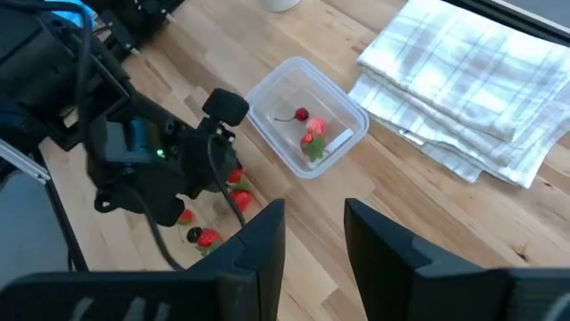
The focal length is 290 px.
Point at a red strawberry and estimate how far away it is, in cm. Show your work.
Position in the image: (208, 237)
Edge pixels: (197, 242), (217, 232)
Apparent size = √((217 - 197)² + (242 - 232)²) = 22 px
True size ≈ 3.1 cm
Depth = focal length · true size / apparent size = 290 · 3.1 / 22 = 40.9 cm
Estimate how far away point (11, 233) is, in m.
0.591
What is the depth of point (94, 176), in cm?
22.2
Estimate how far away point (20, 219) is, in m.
0.596
